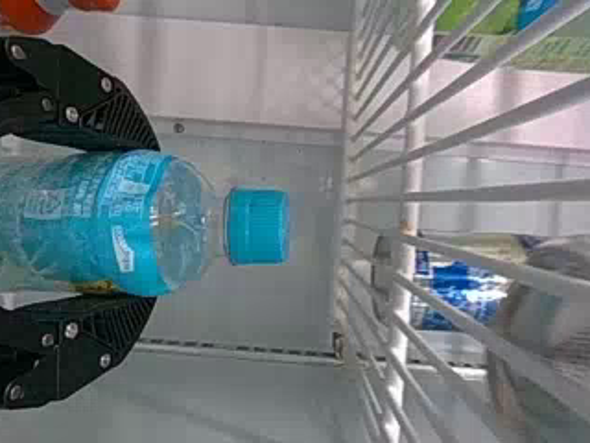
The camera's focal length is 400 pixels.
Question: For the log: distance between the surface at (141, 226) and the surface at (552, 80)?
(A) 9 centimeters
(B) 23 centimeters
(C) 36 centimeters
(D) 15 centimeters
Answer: C

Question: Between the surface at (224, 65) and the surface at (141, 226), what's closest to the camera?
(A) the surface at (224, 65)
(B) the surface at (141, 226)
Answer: B

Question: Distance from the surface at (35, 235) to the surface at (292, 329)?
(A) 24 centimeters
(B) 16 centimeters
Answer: A

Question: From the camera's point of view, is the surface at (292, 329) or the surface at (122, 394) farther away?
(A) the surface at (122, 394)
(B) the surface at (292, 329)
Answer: B

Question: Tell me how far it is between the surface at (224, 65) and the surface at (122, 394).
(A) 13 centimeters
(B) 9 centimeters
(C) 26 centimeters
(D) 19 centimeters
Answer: C

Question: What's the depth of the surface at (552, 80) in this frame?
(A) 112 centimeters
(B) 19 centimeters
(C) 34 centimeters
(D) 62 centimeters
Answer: C

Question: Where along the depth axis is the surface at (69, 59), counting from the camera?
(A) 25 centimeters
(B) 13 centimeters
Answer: B

